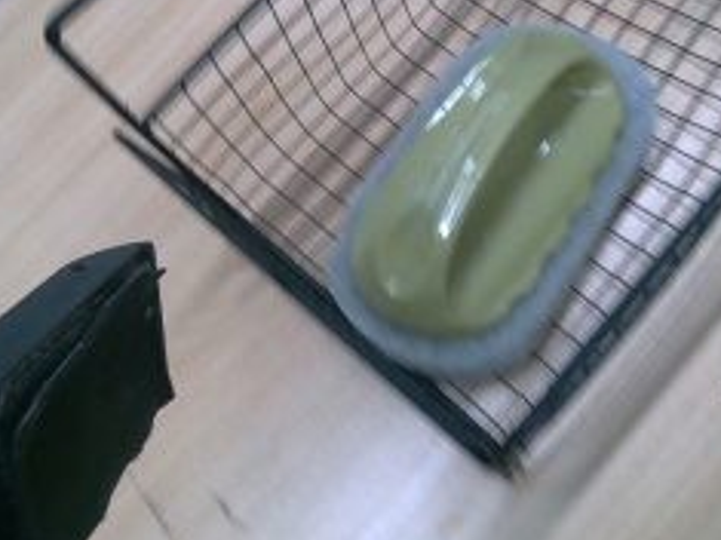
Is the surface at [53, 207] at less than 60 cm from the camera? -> yes
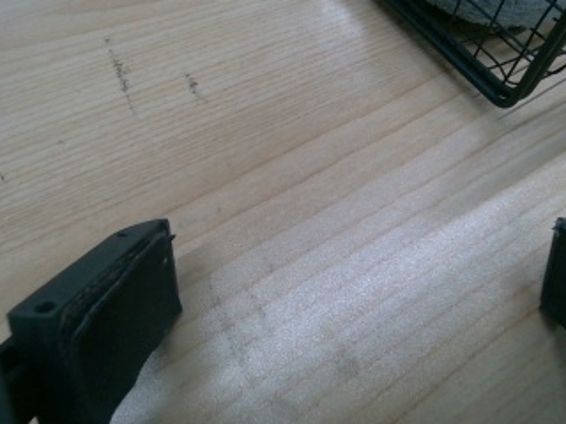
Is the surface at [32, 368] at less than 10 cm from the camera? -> yes
